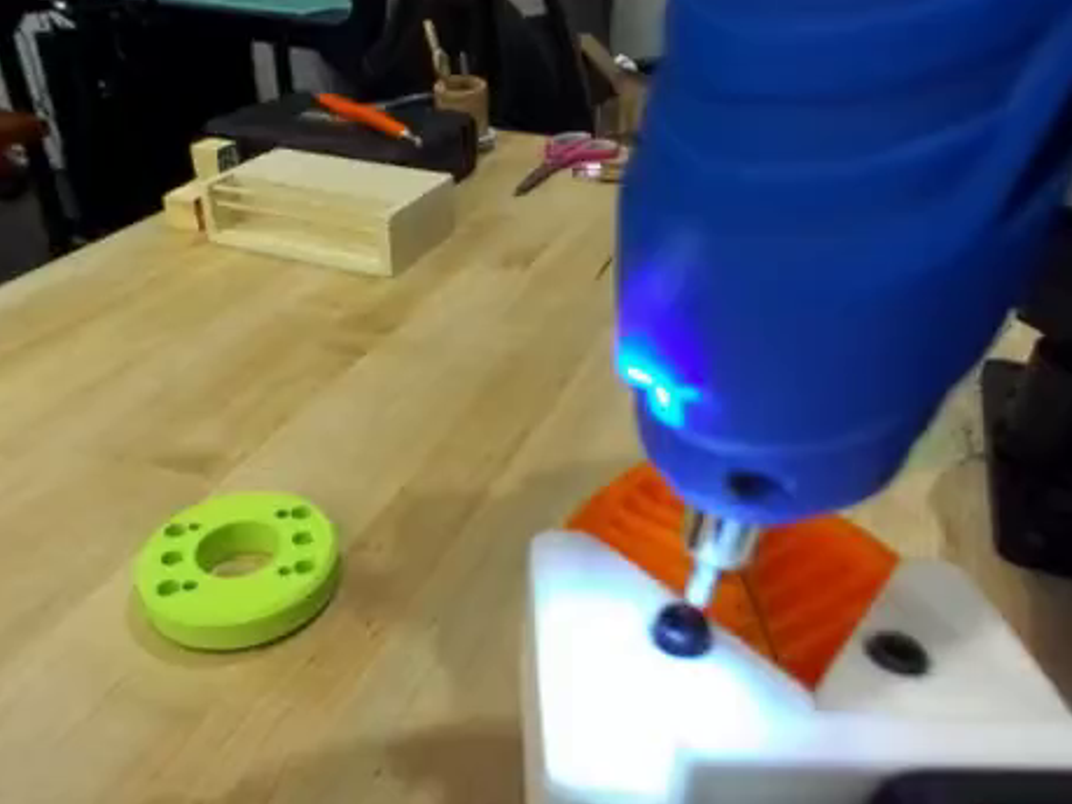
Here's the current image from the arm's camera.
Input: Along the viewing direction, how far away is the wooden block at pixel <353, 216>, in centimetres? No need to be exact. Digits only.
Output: 68
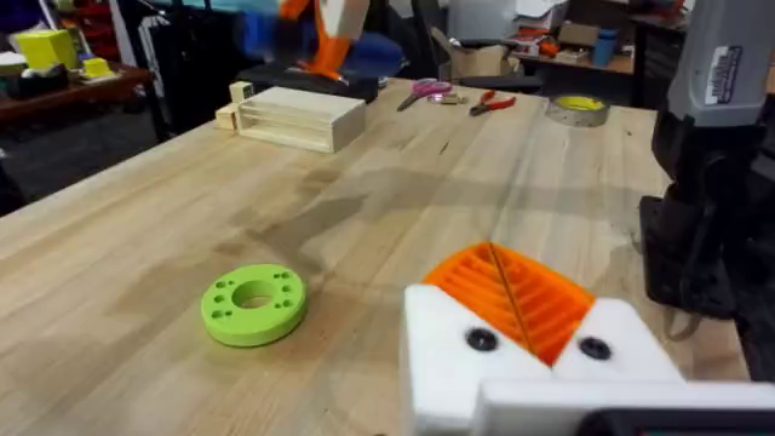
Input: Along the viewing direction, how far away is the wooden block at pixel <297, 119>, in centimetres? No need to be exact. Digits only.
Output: 70
